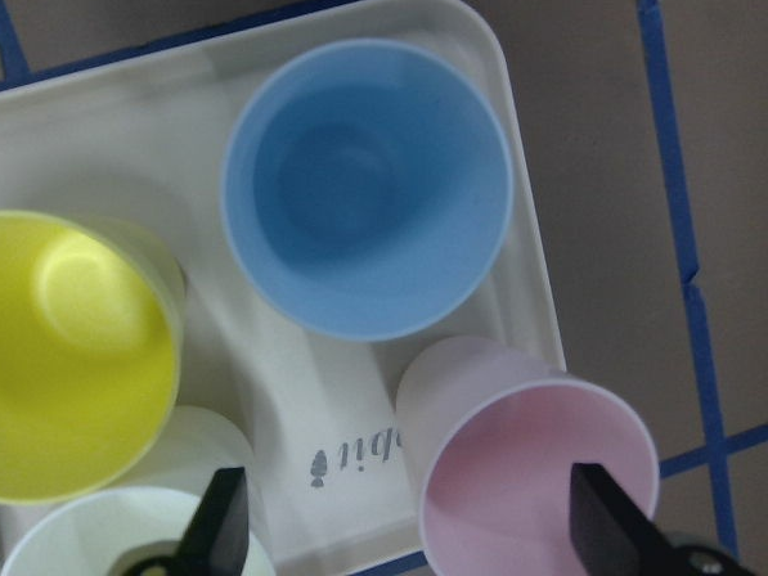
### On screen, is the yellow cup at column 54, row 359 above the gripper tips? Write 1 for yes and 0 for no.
1

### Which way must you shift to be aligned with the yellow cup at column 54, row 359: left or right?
Left

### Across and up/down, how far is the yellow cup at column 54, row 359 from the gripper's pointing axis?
0.121 m left, 0.020 m up

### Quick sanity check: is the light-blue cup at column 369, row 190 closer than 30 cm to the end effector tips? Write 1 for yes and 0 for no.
1

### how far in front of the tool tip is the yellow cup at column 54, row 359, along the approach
0.052 m

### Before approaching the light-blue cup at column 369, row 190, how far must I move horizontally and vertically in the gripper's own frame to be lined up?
0.009 m left, 0.080 m up

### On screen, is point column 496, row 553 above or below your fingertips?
Below

